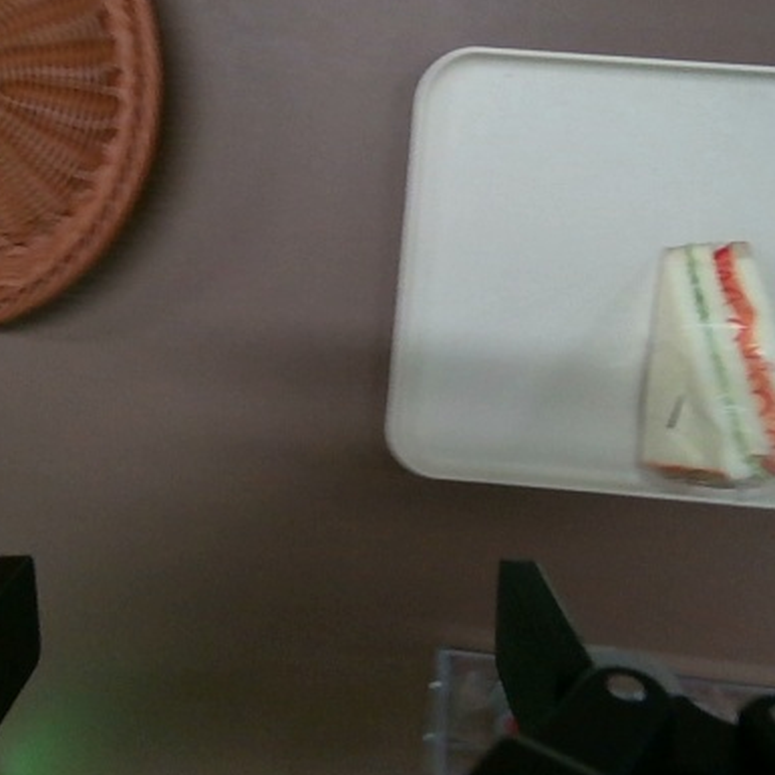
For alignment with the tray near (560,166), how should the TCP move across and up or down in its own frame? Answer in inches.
Right: 5.9 inches, up: 3.6 inches.
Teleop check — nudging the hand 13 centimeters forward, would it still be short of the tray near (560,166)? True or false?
True.
